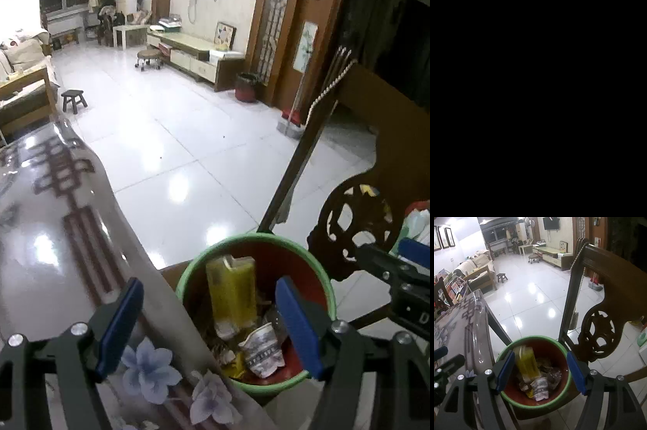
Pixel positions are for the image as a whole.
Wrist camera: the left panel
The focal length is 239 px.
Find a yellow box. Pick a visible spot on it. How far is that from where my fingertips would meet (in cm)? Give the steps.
Where the fingertips would meet: pixel (210, 280), depth ≈ 13.1 cm
Yellow box: pixel (232, 290), depth ≈ 33.7 cm
Ahead = object depth - fingertip depth = 33.7 - 13.1 = 20.6 cm
Right of the fingertips ≈ 3.2 cm
Down from the fingertips ≈ 7.0 cm
Total distance = √(ahead² + right² + down²) = √(20.6² + 3.2² + 7.0²) = 22.0 cm
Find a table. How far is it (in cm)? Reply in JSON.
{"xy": [19, 247], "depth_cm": 23.5}
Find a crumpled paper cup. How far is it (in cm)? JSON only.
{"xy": [263, 350], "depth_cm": 33.7}
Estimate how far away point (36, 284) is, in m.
0.21
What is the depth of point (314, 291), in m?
0.36
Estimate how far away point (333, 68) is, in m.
0.32
